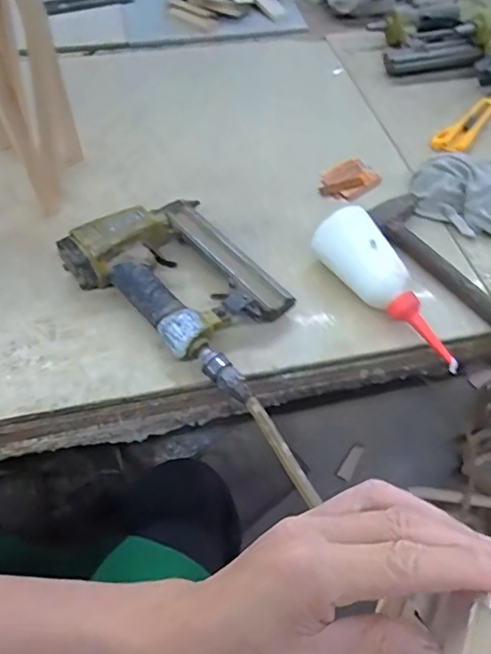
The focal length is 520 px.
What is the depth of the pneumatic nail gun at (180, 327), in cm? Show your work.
Edges: (58, 249), (251, 392)
Physical span ≈ 22.9 cm
Span in the image = √((251 - 58)² + (392 - 249)²) = 240 px
Distance from the camera = focal length × physical span / span in the image = 520 × 22.9 / 240 = 49.6 cm
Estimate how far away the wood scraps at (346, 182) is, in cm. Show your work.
Edges: (321, 195), (369, 168)
Physical span ≈ 6.6 cm
Span in the image = √((369 - 321)² + (195 - 168)²) = 55 px
Distance from the camera = focal length × physical span / span in the image = 520 × 6.6 / 55 = 62.4 cm
